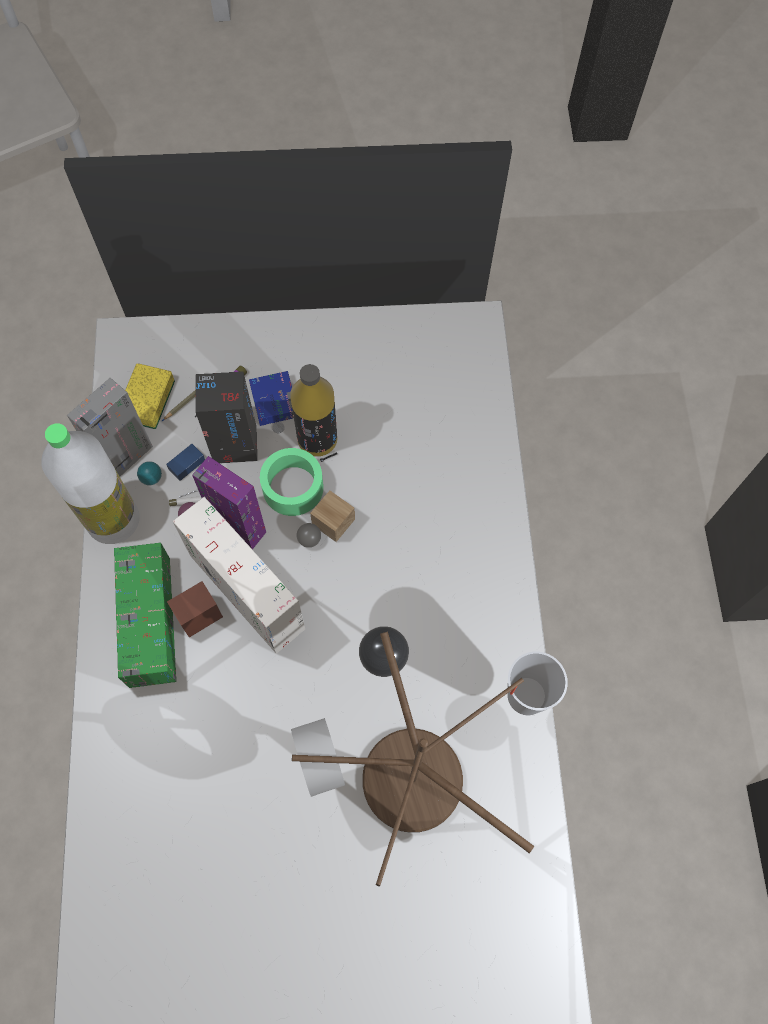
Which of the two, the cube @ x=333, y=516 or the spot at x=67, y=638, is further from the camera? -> The spot at x=67, y=638.
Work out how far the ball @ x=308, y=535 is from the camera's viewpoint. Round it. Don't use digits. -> Five feet.
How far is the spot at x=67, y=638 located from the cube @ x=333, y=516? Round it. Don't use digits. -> Four feet.
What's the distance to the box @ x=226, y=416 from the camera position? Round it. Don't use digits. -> Five feet.
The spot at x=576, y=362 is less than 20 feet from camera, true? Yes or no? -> Yes.
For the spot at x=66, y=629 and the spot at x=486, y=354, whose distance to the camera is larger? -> The spot at x=66, y=629.
